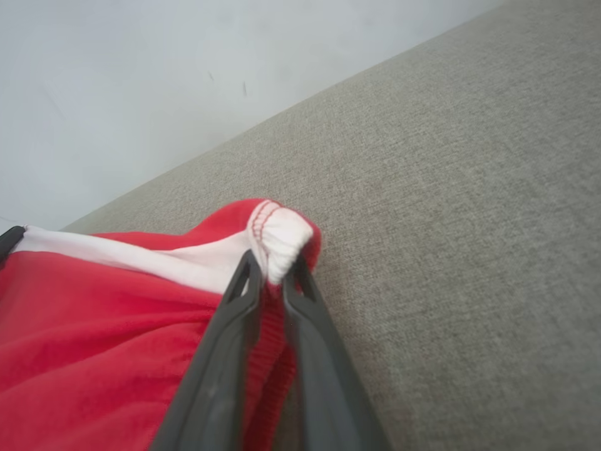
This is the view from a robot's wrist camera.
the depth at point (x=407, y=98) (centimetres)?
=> 19.0 cm.
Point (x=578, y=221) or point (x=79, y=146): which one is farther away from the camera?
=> Point (x=79, y=146).
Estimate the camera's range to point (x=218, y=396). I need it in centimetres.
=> 5.7 cm.
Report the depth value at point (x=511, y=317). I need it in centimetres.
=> 8.7 cm.
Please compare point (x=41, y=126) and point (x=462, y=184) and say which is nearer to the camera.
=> Point (x=462, y=184).
